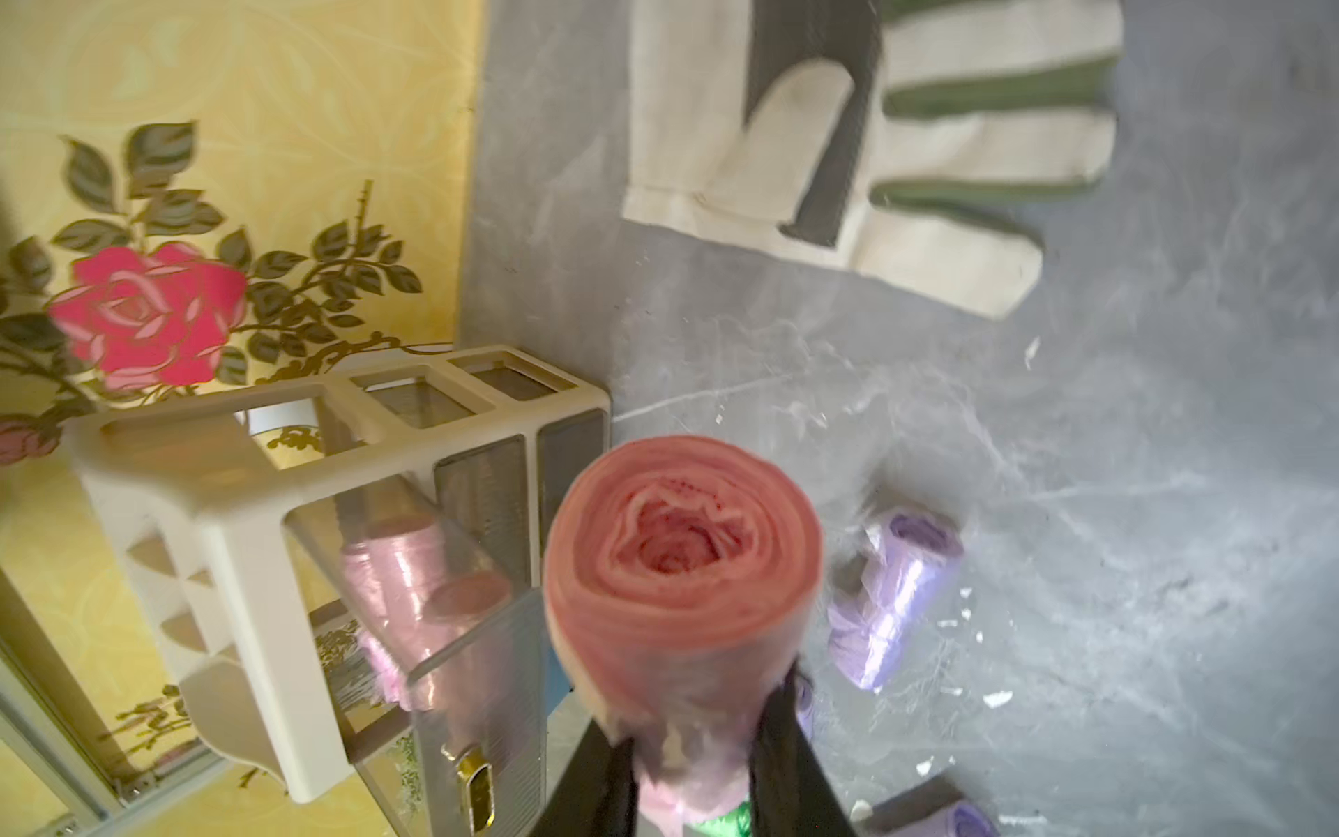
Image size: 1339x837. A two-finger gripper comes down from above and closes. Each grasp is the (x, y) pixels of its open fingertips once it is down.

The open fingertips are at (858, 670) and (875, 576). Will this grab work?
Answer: No

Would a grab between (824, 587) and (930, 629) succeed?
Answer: Yes

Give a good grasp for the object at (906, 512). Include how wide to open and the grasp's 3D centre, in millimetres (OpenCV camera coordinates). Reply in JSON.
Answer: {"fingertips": [[836, 529], [971, 628]], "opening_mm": 83, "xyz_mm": [125, 84, 275]}

